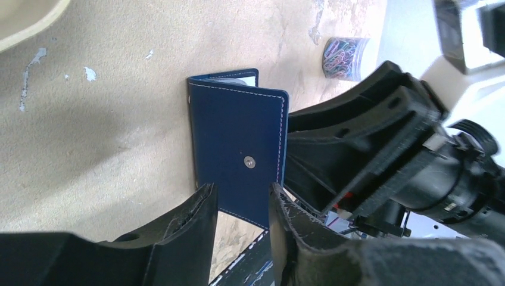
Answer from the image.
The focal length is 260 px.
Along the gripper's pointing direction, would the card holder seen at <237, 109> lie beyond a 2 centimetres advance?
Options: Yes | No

Yes

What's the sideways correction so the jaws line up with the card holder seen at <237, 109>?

left: 0.4 centimetres

